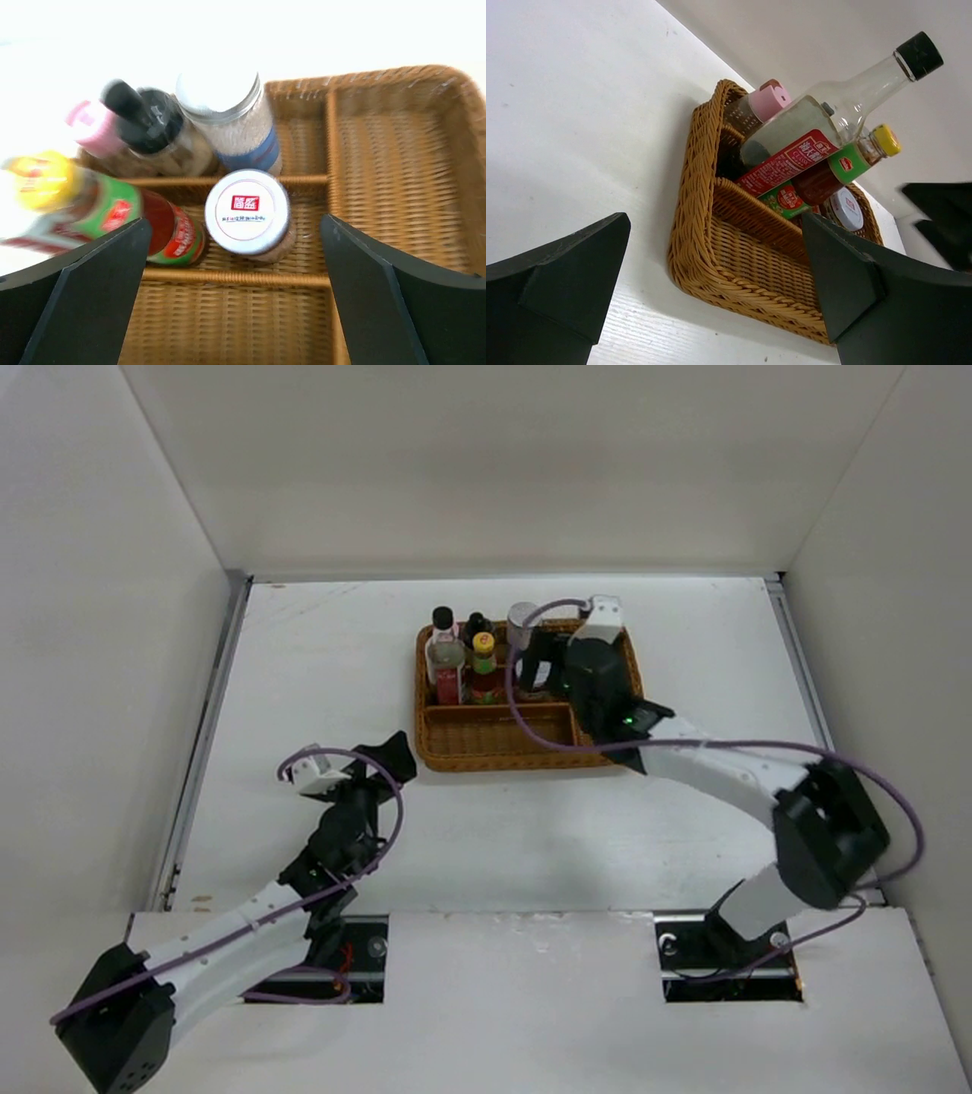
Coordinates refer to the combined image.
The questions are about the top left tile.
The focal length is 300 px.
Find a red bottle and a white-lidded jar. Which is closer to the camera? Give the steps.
Red bottle: pixel (105, 213), depth ≈ 17.7 cm
White-lidded jar: pixel (248, 213), depth ≈ 21.5 cm
Compare the depths: 17.7 < 21.5
Closer: red bottle
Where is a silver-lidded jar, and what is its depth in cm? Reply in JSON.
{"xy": [228, 114], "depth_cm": 19.2}
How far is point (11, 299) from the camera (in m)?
0.06
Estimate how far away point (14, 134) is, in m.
0.46
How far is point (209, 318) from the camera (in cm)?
28.4
